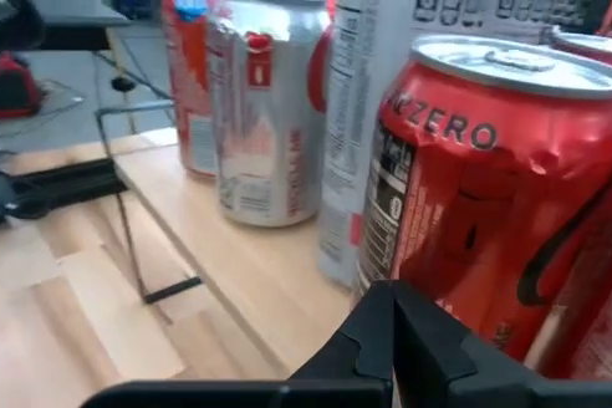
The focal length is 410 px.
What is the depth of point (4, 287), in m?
0.370
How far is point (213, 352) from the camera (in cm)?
33.8
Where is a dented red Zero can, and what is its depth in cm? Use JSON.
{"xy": [498, 187], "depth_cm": 9.9}
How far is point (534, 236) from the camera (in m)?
0.104
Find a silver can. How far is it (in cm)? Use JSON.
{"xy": [260, 118], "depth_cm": 19.7}
